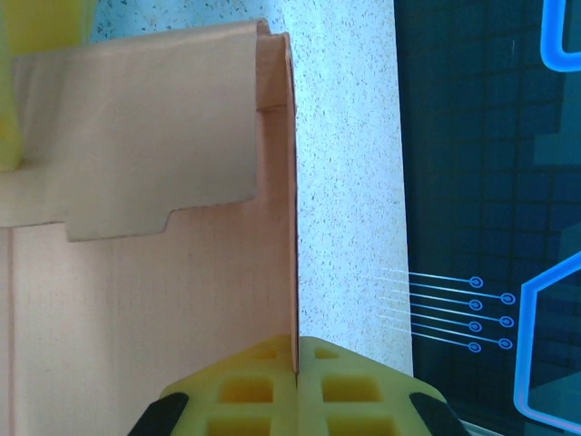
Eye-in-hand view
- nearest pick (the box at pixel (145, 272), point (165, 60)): point (165, 60)
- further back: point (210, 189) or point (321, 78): point (321, 78)
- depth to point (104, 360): 13 cm
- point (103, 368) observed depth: 13 cm
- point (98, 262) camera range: 12 cm
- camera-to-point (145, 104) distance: 7 cm
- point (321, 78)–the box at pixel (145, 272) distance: 23 cm
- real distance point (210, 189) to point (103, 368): 10 cm
